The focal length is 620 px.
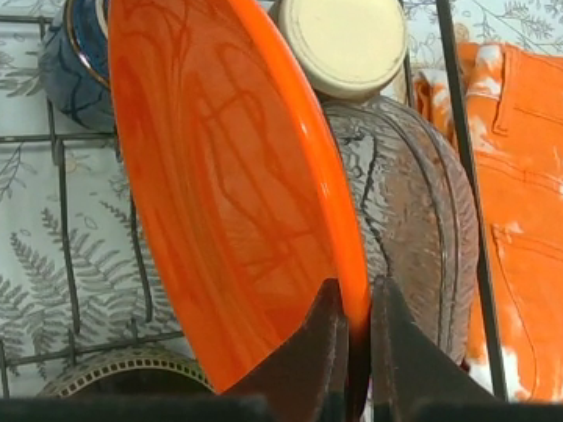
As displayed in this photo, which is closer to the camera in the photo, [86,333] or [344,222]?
[344,222]

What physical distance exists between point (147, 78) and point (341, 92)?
0.355ft

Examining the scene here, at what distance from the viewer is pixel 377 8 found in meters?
0.297

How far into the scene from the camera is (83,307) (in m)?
0.347

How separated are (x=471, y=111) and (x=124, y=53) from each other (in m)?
0.244

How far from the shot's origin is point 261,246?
0.620ft

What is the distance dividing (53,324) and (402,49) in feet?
0.758

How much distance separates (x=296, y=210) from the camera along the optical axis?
0.170 m

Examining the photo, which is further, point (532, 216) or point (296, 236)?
point (532, 216)

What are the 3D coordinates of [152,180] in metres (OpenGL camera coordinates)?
(-0.045, 0.011, -0.229)

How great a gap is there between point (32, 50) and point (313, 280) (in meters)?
0.257

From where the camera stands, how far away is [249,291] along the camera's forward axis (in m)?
0.201

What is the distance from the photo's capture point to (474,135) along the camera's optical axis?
0.378 metres

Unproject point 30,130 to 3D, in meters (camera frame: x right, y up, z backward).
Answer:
(-0.133, 0.043, -0.349)

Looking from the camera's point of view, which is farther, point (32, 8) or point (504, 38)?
point (504, 38)

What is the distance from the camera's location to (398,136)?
0.805 ft

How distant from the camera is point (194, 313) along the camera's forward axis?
229mm

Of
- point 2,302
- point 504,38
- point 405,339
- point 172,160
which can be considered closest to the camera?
point 405,339

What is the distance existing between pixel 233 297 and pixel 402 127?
10.0 cm

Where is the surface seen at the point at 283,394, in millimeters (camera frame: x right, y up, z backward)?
(0, -24, -81)

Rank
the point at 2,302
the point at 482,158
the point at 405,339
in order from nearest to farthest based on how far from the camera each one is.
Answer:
the point at 405,339, the point at 2,302, the point at 482,158

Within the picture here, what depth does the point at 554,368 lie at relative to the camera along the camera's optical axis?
1.111ft

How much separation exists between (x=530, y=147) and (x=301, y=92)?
321mm
